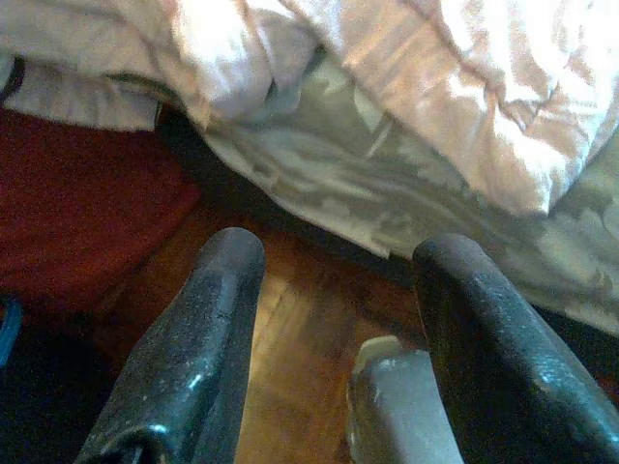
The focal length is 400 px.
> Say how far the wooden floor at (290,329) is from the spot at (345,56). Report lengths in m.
0.448
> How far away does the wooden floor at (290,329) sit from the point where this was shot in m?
0.613
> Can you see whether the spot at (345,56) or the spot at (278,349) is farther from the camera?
spot at (278,349)
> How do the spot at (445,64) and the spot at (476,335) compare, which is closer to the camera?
spot at (476,335)
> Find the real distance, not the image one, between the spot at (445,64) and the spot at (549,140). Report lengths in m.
0.076
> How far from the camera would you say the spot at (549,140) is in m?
0.226
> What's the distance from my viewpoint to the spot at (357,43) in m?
0.251
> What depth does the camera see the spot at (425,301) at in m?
0.097
